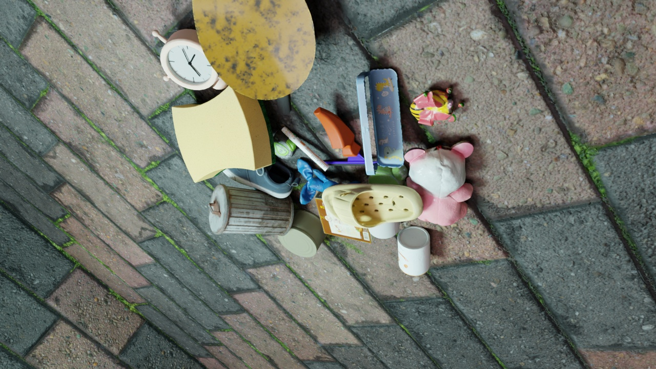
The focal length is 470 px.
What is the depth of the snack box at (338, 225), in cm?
125.0
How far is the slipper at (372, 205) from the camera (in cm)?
105.4
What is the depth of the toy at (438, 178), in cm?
100.2
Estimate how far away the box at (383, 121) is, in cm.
93.9
